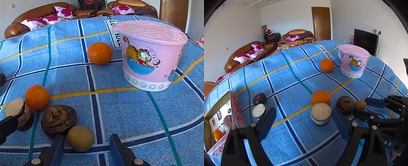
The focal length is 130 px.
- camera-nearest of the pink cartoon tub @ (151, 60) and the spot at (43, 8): The pink cartoon tub @ (151, 60).
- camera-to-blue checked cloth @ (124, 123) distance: 135 millimeters.
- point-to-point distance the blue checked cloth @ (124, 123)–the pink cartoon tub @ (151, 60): 81 millimeters.
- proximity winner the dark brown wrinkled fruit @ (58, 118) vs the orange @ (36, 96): The dark brown wrinkled fruit.
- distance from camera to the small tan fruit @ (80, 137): 104 millimeters.
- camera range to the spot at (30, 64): 249 millimeters.
